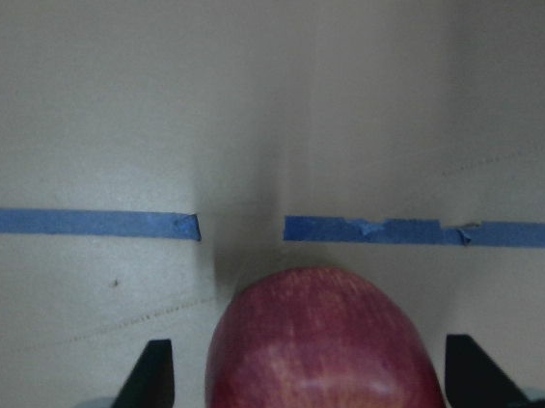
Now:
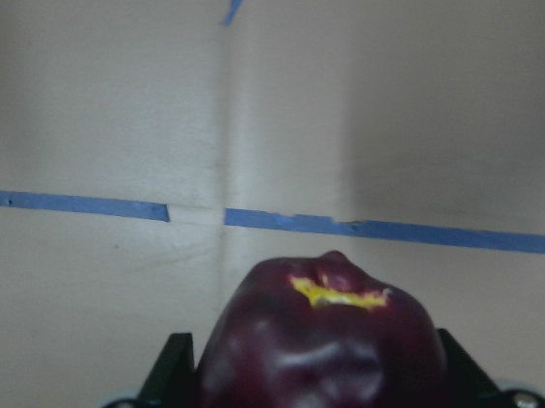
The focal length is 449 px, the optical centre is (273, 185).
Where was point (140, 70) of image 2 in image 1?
[159, 12]
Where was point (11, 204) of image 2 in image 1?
out of view
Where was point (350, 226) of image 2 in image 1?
[465, 231]
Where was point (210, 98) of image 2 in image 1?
[268, 53]
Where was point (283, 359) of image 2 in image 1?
out of view
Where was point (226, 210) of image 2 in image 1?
[286, 219]
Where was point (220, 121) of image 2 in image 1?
[282, 86]
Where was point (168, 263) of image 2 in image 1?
[196, 303]
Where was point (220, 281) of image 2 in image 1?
hidden
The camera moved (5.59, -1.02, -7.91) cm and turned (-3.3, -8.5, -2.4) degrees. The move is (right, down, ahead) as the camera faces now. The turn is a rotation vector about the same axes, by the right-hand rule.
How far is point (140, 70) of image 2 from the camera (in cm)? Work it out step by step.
In image 1: (159, 12)
Lens distortion: small
Without the rotation = (159, 12) rotated by (3.3, 8.5, 2.4) degrees = (234, -17)
Disparity in x = 234 - 140 = 94 px
Pixels from centre = 234 - 273 = -39 px
Depth = (focal length · move right - pixels from centre · move ahead) / disparity = (449 · 5.59 - (-39) · (-7.91)) / 94 = (2509.91 - 308.49) / 94 = 2201.42 / 94 = 23.4 cm
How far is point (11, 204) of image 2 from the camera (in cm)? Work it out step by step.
In image 1: out of view, so can't triangulate
Estimated depth ≈ 26.9 cm
